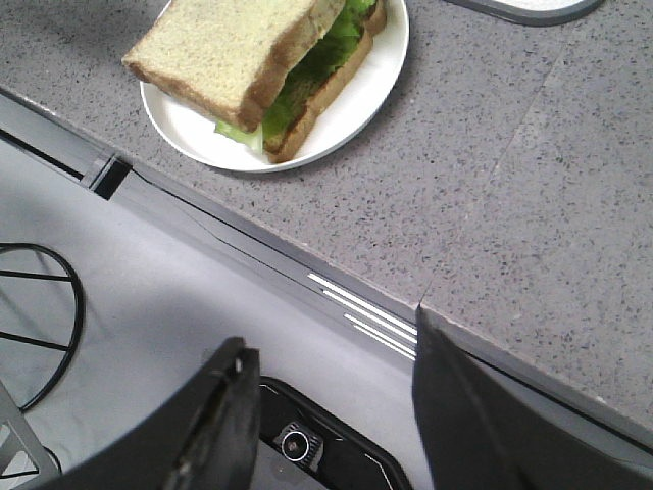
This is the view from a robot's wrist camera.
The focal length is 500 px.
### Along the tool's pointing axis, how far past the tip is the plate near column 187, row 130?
24.0 cm

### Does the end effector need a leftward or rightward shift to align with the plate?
left

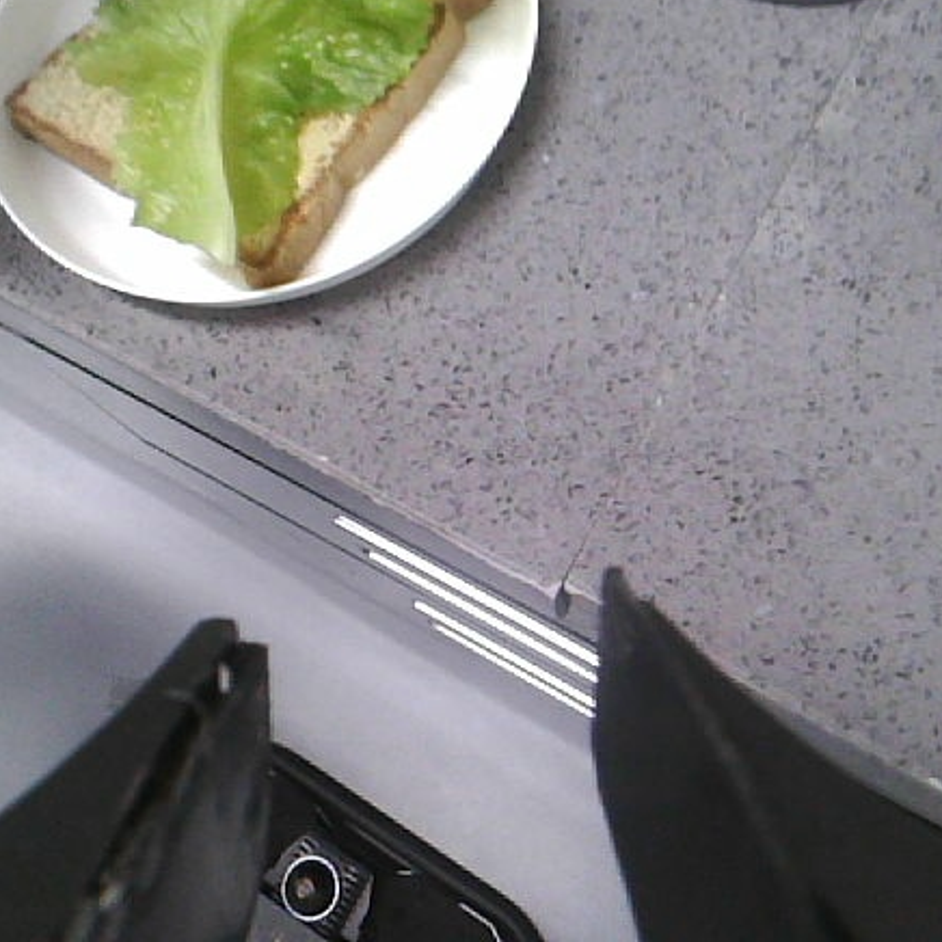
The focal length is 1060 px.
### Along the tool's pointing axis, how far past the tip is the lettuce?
23.0 cm

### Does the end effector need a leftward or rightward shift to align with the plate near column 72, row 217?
left

